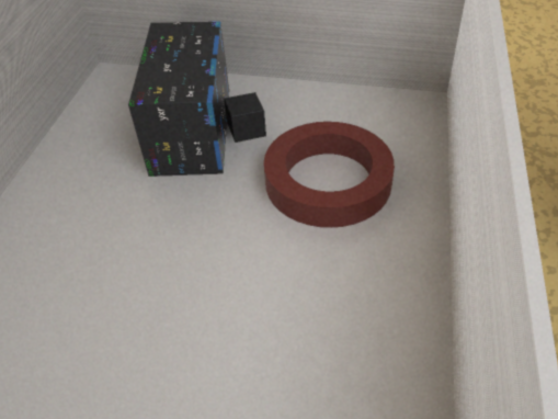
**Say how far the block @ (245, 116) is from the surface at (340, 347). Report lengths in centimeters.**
approx. 24.4 cm

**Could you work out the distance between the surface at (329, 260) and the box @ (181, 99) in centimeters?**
approx. 17.7 cm

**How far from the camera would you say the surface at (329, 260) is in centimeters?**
approx. 45.6 cm

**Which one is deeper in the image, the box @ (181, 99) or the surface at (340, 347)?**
the box @ (181, 99)

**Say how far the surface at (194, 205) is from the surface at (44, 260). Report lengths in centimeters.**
approx. 12.3 cm

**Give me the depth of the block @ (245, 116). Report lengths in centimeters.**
approx. 54.6 cm

